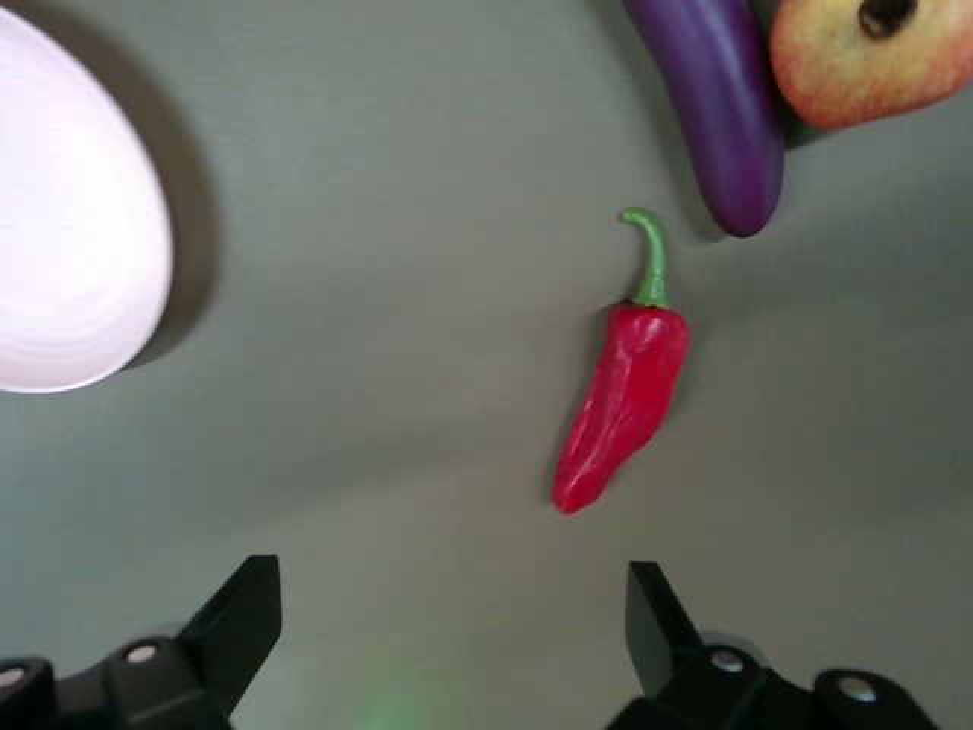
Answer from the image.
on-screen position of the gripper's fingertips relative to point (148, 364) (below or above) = below
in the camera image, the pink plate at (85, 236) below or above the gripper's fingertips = above
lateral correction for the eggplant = right: 9.7 cm
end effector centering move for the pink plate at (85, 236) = left: 20.4 cm and up: 12.0 cm
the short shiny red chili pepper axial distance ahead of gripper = 13.5 cm
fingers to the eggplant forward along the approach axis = 8.8 cm
